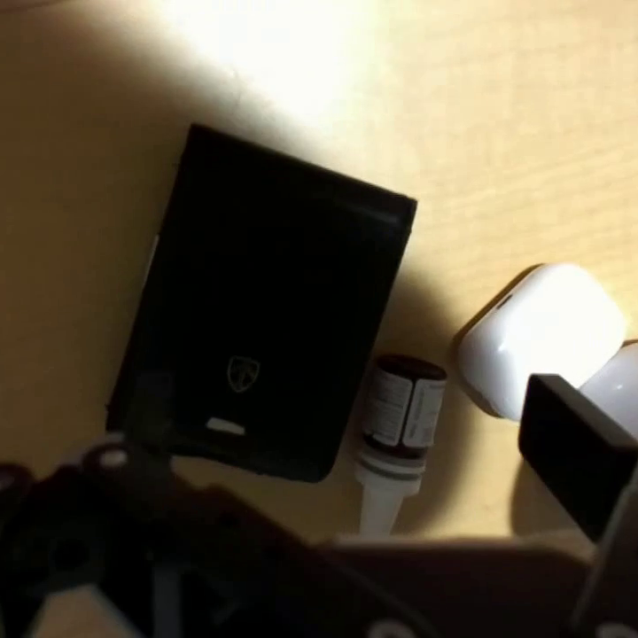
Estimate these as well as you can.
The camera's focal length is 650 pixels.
Q: How wide is the black wallet, for grasping purposes? Report lengths in millimetres.
A: 83
